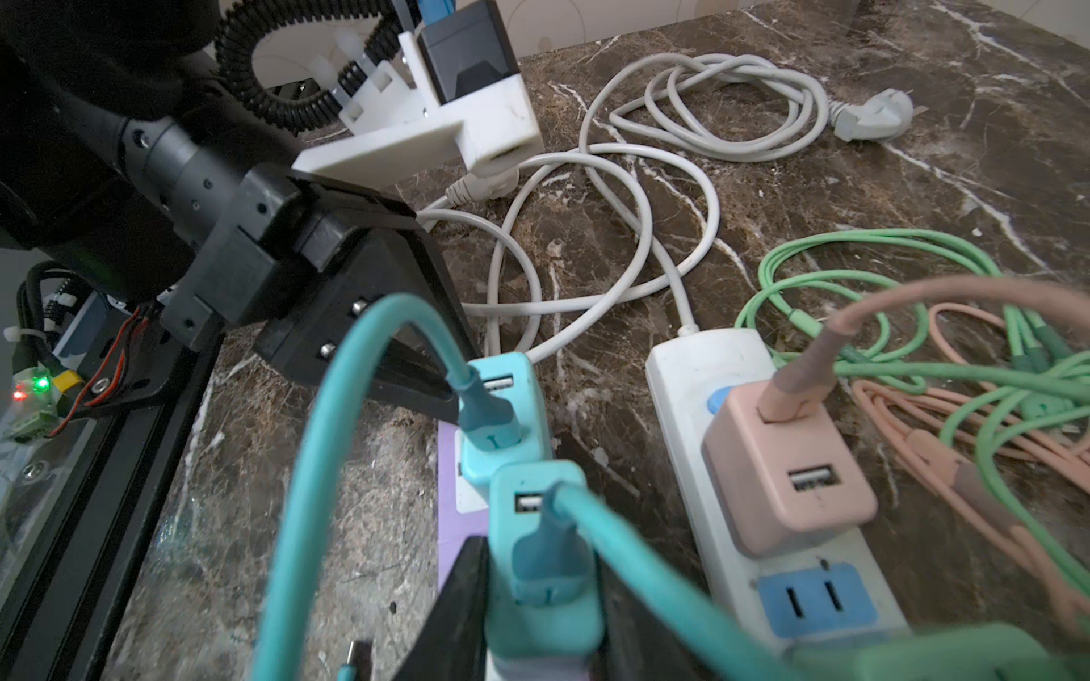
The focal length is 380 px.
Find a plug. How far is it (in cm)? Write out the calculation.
Location: (880, 119)
Edges: (868, 100), (878, 141)
Span in pixels = √((878 - 868)² + (141 - 100)²) = 42 px
Physical span ≈ 2.8 cm
Distance from the camera = focal length × physical span / span in pixels = 380 × 2.8 / 42 = 25.3 cm
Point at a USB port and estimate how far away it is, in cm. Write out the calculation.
Location: (819, 476)
Edges: (791, 482), (835, 473)
Span in pixels = √((835 - 791)² + (482 - 473)²) = 45 px
Physical span ≈ 1.2 cm
Distance from the camera = focal length × physical span / span in pixels = 380 × 1.2 / 45 = 10.1 cm
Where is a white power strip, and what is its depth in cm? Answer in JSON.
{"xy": [701, 362], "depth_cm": 17.4}
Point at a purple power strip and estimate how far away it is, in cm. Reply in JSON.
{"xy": [452, 533], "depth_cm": 14.6}
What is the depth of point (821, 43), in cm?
37.4
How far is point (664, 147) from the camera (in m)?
0.309
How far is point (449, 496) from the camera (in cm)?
15.4
